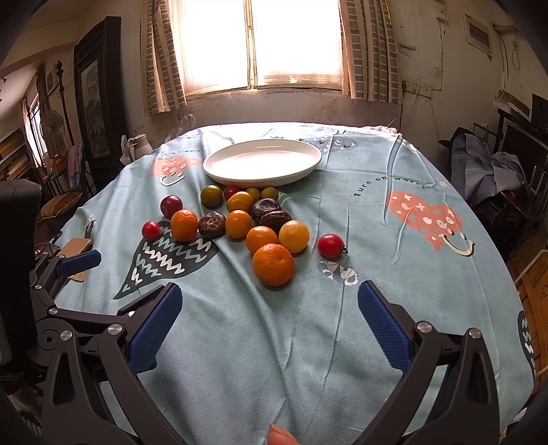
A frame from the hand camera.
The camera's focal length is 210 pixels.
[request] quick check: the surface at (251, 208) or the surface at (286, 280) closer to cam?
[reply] surface at (286, 280)
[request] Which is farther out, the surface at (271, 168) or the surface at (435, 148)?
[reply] surface at (435, 148)
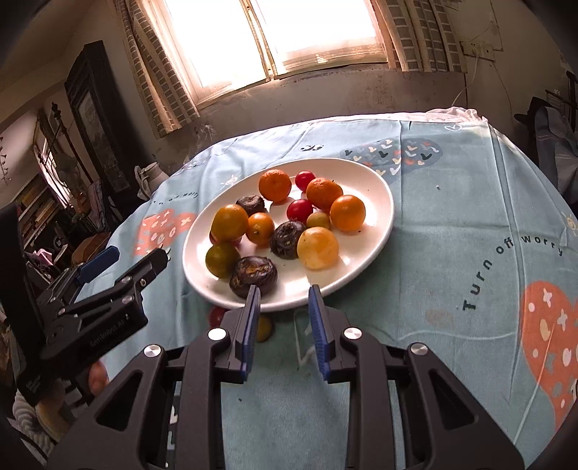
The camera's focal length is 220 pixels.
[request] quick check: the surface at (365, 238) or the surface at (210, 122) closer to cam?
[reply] surface at (365, 238)
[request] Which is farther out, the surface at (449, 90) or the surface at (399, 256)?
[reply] surface at (449, 90)
